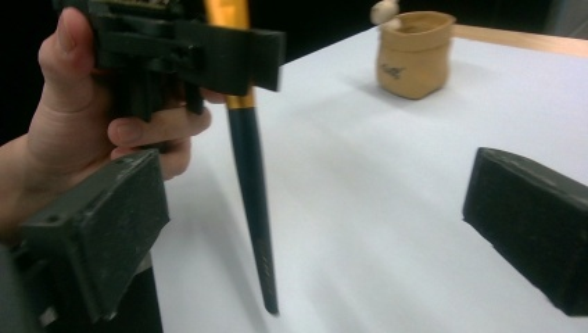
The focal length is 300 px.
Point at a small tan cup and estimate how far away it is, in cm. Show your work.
Location: (413, 54)
Opposite edges: (379, 50), (448, 58)
Size in the image = √((448 − 379)² + (58 − 50)²) = 69 px
Physical size ≈ 7.5 cm
Distance = focal length × physical size ÷ size in the image = 300 × 7.5 ÷ 69 = 32.6 cm
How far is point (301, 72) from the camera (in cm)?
49.2
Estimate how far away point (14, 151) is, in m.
0.204
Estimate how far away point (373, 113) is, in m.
0.350
